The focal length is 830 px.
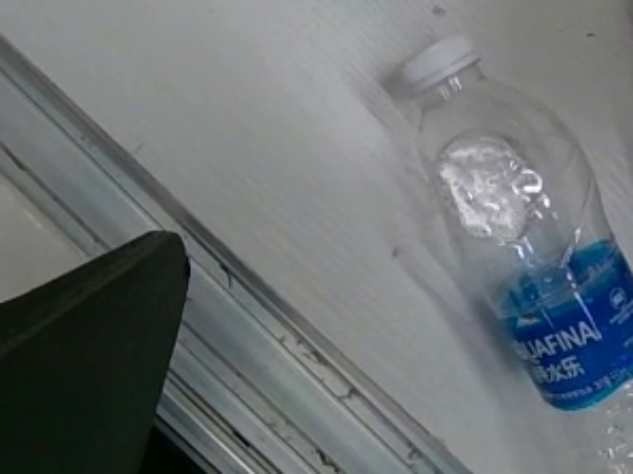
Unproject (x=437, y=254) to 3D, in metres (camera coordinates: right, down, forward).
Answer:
(0.052, 0.008, 0.355)

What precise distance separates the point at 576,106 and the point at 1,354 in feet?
0.978

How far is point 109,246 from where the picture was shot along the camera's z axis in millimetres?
355

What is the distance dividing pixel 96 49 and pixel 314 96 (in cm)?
8.9

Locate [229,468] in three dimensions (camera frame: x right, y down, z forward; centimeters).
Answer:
(-3.5, 9.6, 36.5)

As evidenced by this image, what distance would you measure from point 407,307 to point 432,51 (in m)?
0.113

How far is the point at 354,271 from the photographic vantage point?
1.166 ft

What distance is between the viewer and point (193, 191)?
351 mm

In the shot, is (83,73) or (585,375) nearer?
(585,375)

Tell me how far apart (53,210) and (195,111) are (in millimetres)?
69

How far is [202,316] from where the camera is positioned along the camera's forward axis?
1.175 feet

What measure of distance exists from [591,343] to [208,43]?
0.632 feet

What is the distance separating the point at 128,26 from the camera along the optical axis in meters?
0.343

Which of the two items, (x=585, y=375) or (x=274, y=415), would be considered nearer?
(x=585, y=375)

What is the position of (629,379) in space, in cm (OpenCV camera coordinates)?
(11.8, 5.4, 30.4)

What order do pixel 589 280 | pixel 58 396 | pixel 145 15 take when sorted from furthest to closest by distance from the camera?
pixel 145 15 > pixel 589 280 > pixel 58 396

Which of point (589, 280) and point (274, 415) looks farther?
point (274, 415)

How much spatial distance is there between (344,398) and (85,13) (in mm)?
191

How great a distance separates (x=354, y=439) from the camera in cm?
36.5

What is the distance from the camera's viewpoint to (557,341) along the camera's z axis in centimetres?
30.7

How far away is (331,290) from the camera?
1.169 feet

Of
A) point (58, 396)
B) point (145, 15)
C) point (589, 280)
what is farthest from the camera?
point (145, 15)

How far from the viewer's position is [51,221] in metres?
0.352
